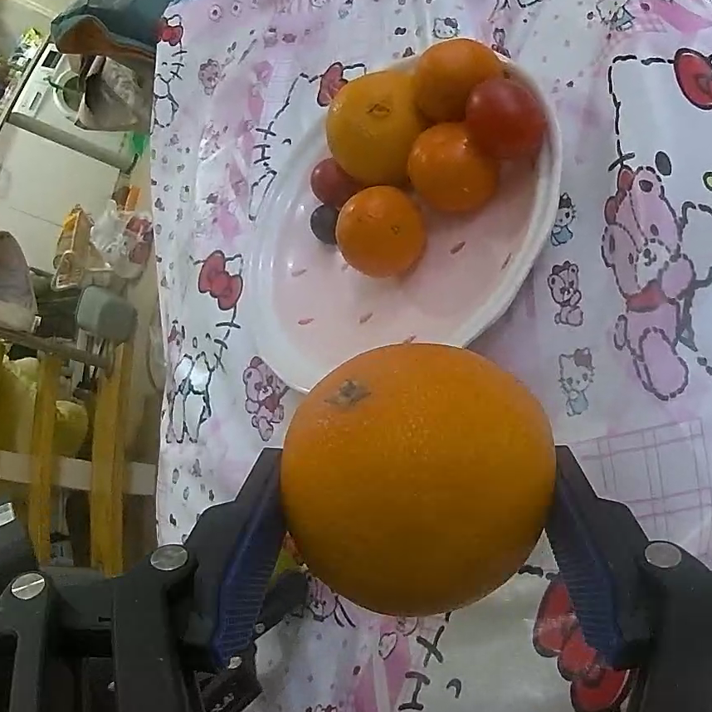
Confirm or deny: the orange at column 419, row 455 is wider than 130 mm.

No.

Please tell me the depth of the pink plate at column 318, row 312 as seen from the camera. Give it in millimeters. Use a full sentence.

The depth at the pink plate at column 318, row 312 is 281 mm.

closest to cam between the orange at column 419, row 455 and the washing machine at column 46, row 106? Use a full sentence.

In the comparison between the orange at column 419, row 455 and the washing machine at column 46, row 106, the closer to the camera is the orange.

